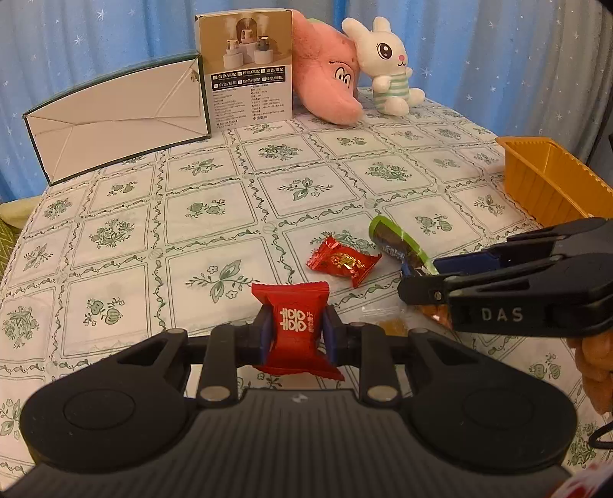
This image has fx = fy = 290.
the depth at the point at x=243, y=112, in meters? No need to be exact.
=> Roughly 0.39 m.
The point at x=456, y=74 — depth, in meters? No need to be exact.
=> Roughly 0.65 m.
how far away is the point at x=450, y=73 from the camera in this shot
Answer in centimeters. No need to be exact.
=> About 64 cm from the camera.
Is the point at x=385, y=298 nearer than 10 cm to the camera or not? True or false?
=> false
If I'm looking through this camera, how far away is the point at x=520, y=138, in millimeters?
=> 297 mm or so.
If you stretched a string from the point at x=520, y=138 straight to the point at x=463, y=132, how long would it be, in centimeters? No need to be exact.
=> They're about 14 cm apart.
